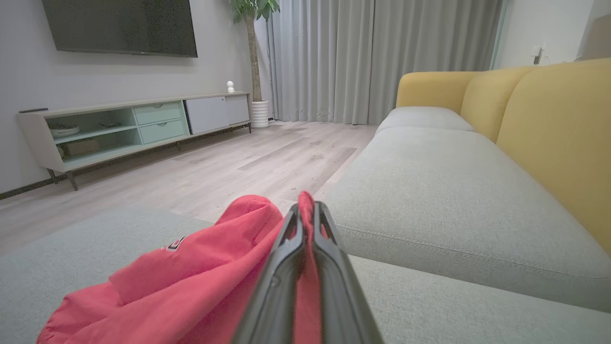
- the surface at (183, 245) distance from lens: 17.4 cm.
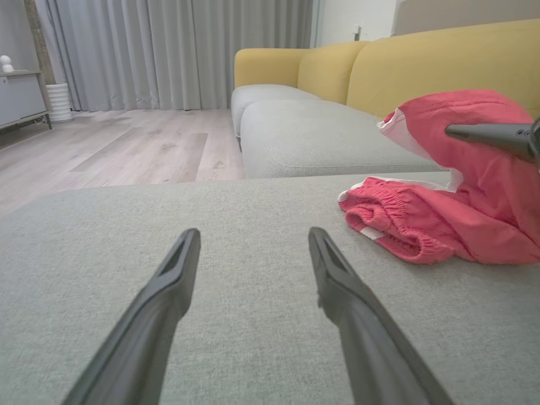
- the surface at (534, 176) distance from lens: 22.9 cm.
